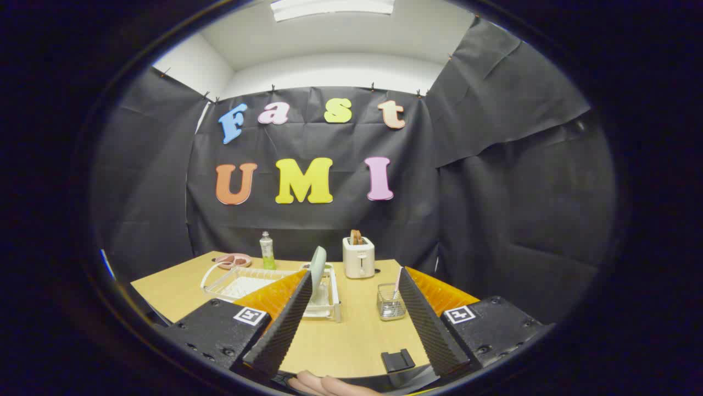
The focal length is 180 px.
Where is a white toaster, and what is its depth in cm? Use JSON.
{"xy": [357, 253], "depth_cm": 69.8}
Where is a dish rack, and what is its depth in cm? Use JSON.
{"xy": [243, 281], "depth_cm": 53.3}
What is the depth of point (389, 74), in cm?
117.6
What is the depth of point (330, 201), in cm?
104.5
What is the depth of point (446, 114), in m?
0.921
